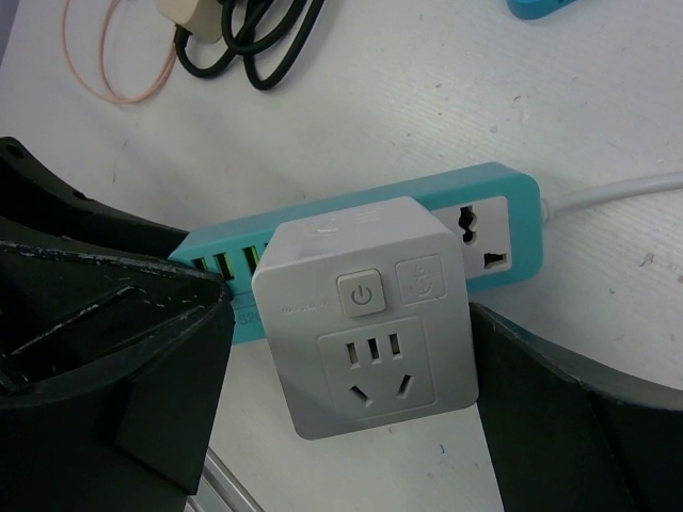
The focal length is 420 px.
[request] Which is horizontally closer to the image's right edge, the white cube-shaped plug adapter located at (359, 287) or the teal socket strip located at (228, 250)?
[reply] The white cube-shaped plug adapter.
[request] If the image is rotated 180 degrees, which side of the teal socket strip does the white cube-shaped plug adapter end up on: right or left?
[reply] Left.
